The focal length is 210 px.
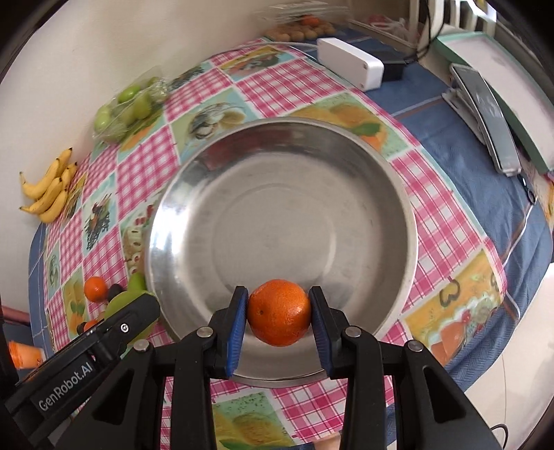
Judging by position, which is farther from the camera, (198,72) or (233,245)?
(198,72)

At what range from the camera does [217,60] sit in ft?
1.037

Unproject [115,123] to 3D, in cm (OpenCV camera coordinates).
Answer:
(-29.7, -21.2, 26.4)

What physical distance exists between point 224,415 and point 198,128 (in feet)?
1.120

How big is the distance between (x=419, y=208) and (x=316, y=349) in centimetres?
15.2

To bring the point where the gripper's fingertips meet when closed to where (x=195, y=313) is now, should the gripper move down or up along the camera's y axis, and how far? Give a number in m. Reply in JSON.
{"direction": "down", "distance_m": 0.032}

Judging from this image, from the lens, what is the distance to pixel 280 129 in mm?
188

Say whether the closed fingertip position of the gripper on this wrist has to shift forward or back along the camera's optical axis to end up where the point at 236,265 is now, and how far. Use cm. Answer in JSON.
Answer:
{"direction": "forward", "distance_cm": 5.8}

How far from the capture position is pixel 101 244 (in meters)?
0.241

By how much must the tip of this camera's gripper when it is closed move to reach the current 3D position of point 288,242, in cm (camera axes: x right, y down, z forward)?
(0.9, -3.3, 5.4)

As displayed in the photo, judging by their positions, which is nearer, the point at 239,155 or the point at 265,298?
the point at 265,298

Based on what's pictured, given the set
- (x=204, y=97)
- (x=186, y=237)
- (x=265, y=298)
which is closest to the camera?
(x=265, y=298)

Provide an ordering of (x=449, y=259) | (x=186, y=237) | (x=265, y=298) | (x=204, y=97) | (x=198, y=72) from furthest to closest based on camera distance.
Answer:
(x=198, y=72)
(x=204, y=97)
(x=186, y=237)
(x=449, y=259)
(x=265, y=298)

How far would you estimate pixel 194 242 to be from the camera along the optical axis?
20.1 centimetres

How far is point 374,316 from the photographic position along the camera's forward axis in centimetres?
13.1

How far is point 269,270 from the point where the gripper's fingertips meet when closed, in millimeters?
52

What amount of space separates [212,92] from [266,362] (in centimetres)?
36.4

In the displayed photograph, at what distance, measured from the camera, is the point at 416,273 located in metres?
0.149

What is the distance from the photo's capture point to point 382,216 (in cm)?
15.9

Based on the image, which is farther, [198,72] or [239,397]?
[198,72]

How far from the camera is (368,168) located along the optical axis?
0.160 meters

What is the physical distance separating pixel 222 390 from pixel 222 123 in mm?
306

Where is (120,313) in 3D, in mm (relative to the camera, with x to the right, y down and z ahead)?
(-91, 44, 94)

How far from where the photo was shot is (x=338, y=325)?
0.274 feet

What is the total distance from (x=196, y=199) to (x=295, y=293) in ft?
0.513

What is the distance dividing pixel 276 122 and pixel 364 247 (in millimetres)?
141

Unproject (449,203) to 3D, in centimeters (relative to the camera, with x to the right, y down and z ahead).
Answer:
(17.2, -3.5, 15.6)
